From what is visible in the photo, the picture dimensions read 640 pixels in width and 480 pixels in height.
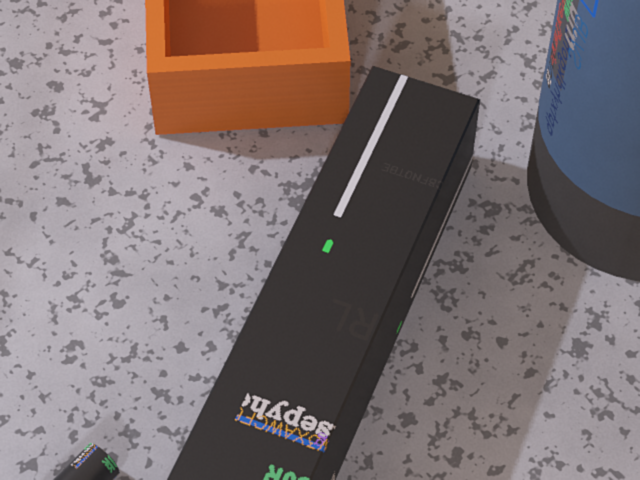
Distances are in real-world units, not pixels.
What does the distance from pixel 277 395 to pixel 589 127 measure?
0.136 m

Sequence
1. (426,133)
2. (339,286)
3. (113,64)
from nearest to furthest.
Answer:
(339,286)
(426,133)
(113,64)

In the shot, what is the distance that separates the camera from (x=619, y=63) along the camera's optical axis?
50.3 centimetres

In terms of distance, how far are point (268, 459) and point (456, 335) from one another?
10.4 cm

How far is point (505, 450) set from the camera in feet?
1.813

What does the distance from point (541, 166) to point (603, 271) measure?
0.148 ft

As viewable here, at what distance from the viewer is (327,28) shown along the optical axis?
1.996ft

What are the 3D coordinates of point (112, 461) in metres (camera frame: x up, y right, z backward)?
(-0.073, -0.069, -0.537)

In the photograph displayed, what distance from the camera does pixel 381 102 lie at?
0.580m

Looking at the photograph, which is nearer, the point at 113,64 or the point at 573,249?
the point at 573,249

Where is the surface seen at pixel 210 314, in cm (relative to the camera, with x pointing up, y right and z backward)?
(-2.7, -3.9, -58.2)

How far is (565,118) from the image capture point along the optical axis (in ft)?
1.797

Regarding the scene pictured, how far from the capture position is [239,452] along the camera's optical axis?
504mm

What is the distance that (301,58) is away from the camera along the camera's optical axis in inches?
23.48

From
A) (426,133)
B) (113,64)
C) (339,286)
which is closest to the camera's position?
(339,286)

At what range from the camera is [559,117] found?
55.2 cm

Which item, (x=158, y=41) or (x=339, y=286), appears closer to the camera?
(x=339, y=286)

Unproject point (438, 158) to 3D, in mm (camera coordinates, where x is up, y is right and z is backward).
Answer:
(28, 41, -566)

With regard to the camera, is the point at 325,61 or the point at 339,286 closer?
the point at 339,286

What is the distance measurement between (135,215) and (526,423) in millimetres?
164

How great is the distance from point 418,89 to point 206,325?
114 mm

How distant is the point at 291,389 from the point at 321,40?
182mm

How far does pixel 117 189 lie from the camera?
0.612 metres
